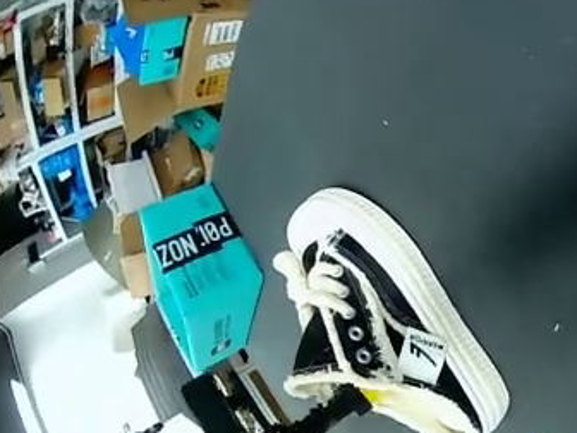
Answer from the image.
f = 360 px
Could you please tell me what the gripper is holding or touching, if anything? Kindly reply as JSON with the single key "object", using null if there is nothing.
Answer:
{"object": "shoe"}
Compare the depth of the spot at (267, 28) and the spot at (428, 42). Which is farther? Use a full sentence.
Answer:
For the spot at (267, 28) versus the spot at (428, 42), the deeper object is the spot at (267, 28).
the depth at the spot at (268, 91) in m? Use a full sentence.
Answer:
The spot at (268, 91) has a depth from the camera of 0.42 metres.
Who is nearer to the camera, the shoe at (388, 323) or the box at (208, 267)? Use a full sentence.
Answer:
Of the two, the shoe at (388, 323) and the box at (208, 267), the one nearest the camera is the shoe.
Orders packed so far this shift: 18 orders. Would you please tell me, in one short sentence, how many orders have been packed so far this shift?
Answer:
So far this shift, 18 orders have been packed.
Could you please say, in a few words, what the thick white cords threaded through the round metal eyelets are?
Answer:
Thick white laces
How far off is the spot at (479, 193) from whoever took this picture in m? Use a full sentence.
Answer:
Looking through the camera, the spot at (479, 193) is about 0.21 metres away.
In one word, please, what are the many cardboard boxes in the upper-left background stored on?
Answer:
Shelves
